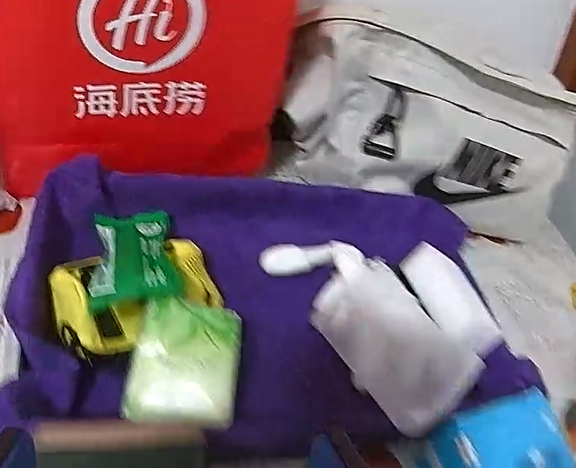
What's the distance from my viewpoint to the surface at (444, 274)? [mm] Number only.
344
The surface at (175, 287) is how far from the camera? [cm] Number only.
26.4
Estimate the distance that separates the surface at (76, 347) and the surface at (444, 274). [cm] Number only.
25.8
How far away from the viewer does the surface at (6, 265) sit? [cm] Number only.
30.5
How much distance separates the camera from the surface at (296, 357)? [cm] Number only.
31.0
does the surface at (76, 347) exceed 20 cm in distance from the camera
yes
